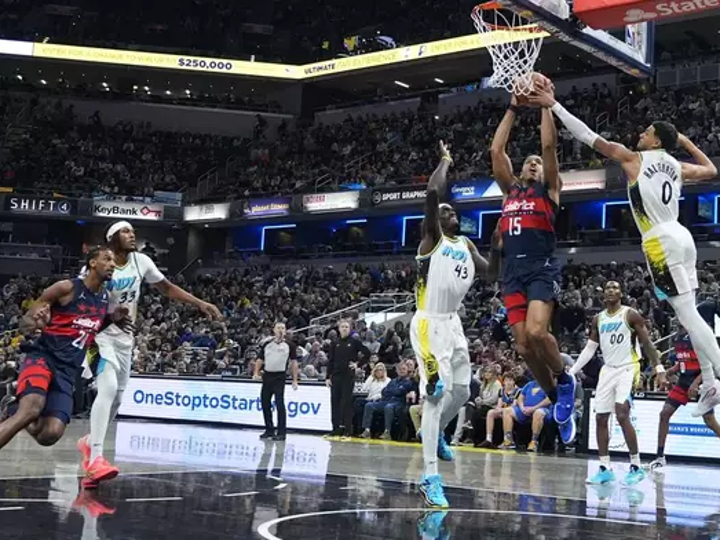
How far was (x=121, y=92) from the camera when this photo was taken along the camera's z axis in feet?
157

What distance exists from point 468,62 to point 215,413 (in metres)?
24.5

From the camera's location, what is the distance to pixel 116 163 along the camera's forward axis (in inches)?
1747

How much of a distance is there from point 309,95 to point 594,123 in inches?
667

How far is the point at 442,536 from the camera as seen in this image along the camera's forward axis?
652 centimetres

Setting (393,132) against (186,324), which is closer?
(186,324)

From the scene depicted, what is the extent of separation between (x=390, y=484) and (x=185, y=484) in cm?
207

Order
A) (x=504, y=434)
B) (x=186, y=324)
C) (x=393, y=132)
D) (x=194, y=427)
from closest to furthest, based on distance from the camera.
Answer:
(x=504, y=434) → (x=194, y=427) → (x=186, y=324) → (x=393, y=132)

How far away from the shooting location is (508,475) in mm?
11427

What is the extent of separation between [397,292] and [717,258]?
32.8ft

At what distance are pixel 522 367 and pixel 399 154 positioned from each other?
22.1 meters

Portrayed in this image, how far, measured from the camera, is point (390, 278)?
33457 millimetres

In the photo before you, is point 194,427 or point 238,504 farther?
point 194,427

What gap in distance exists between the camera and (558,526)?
718 cm

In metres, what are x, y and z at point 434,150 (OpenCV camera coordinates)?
(2.89, -4.63, 38.46)

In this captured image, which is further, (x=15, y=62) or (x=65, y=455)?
(x=15, y=62)

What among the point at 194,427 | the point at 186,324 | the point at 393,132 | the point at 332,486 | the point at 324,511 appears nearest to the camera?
the point at 324,511

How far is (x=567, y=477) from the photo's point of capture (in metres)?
11.7

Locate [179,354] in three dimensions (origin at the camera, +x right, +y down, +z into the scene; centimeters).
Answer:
(-483, 227, 2663)

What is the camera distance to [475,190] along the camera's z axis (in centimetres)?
3378

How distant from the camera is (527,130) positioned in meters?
35.4

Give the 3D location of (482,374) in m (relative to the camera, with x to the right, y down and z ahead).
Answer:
(2.25, 1.91, 18.14)

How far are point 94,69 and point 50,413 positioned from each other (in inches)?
1597
